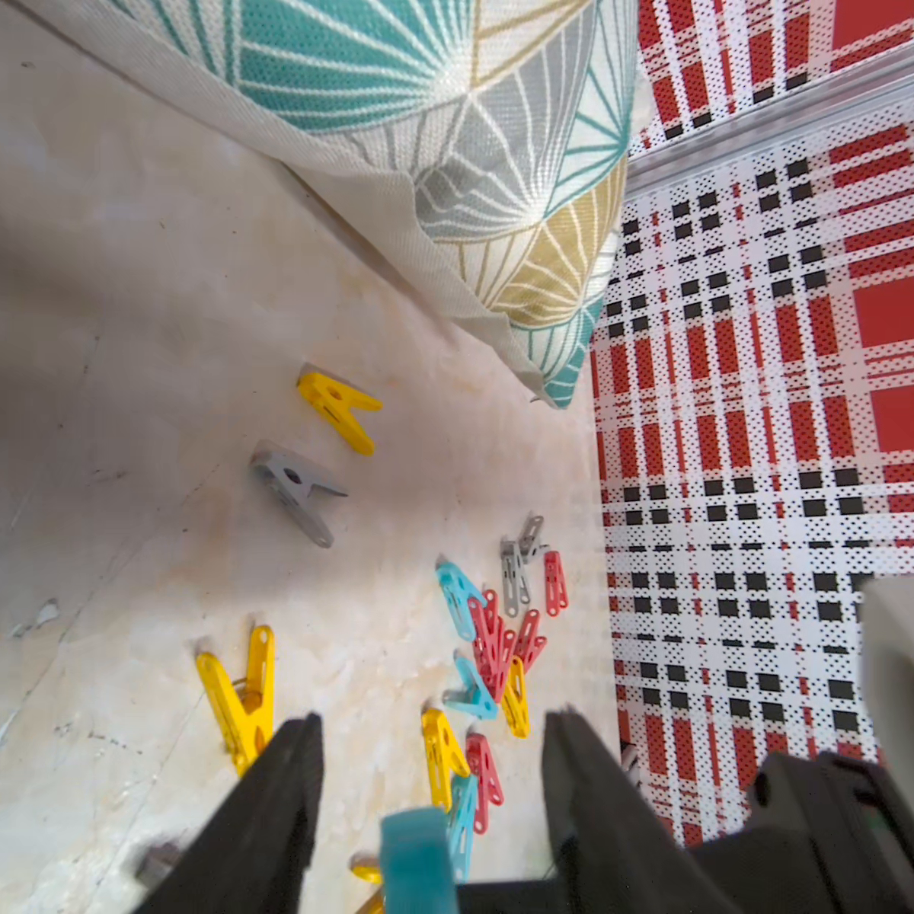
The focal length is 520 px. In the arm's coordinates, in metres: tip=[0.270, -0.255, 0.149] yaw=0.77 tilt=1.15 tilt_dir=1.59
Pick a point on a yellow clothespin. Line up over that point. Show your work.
Yellow clothespin: at (242, 712)
Spot straight below the gripper: (430, 742)
Error right in the image: about 0.056 m (measured parallel to the ground, though from here the point appears left of the landing spot)
Error up in the image: about -0.017 m (measured parallel to the ground, though from here the point appears above the landing spot)
Image right, in the arm's axes = (cos(yaw), sin(yaw)) = (cos(0.77), sin(0.77)) = (0.718, 0.696)
Image up, in the arm's axes = (-sin(yaw), cos(yaw)) = (-0.696, 0.718)
Move = error right * image right + error up * image up = 0.056 * (0.718, 0.696) + (-0.017) * (-0.696, 0.718) = (0.052, 0.027) m
Target = tip + move = (0.270, -0.255) + (0.052, 0.027) = (0.322, -0.228) m
Distance to move = sqrt(0.052^2 + 0.027^2) = 0.059 m
Already lined up (within 0.02 m)? 0.059 >= 0.02, so no
